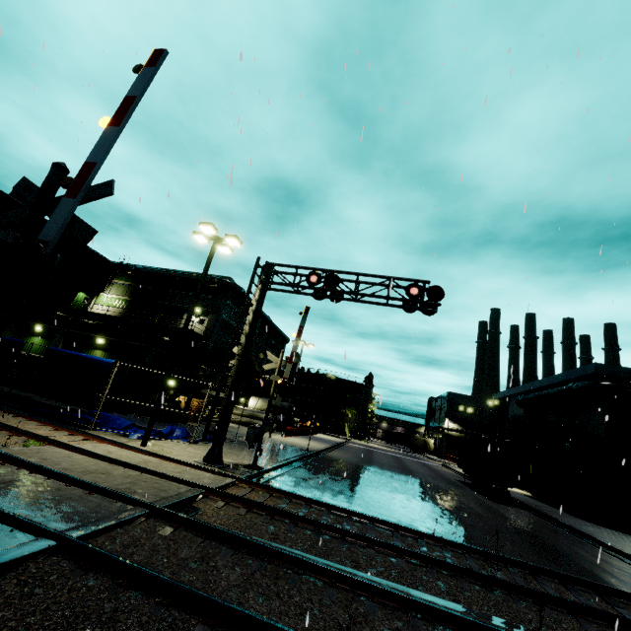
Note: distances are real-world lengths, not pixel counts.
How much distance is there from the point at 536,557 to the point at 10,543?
47.2ft

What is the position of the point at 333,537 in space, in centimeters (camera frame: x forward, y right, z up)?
(797, 46, -562)

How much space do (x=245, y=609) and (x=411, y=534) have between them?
706 cm

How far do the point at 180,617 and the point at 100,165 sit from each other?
6.03m

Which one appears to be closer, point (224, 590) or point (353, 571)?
point (224, 590)

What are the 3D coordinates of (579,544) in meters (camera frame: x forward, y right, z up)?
(14.39, 12.03, -10.46)

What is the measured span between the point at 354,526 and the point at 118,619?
7.02 metres

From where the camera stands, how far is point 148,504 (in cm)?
667

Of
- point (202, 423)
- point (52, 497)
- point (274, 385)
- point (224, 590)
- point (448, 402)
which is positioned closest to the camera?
point (224, 590)

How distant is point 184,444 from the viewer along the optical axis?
15.4 m

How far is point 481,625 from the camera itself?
5.05 meters

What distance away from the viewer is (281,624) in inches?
169

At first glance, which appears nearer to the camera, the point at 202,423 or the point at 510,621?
the point at 510,621

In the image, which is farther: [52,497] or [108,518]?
[52,497]

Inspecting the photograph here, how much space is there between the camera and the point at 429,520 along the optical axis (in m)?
12.6

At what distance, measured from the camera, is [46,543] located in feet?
15.2

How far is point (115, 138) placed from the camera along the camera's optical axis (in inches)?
178

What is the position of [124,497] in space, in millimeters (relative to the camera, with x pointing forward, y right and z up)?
(6805, -4115, -3923)

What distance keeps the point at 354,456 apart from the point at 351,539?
25081mm

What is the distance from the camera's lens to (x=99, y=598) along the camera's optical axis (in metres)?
3.95

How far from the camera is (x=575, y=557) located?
12.0 metres

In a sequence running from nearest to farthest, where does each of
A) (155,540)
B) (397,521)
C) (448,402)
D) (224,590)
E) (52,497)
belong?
(224,590), (155,540), (52,497), (397,521), (448,402)

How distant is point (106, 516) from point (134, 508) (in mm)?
698
